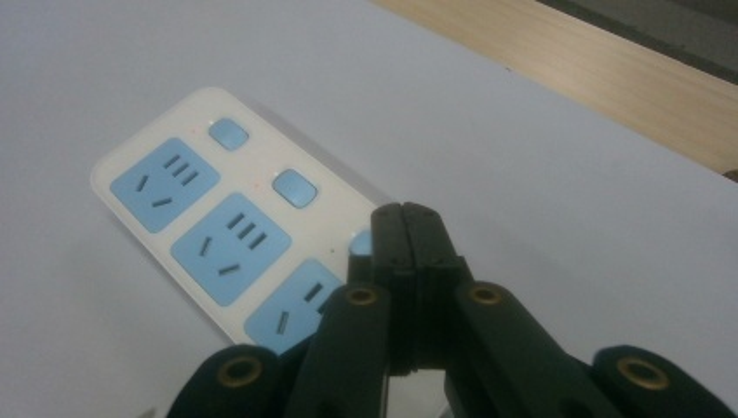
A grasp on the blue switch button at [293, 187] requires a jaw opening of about 11 mm.
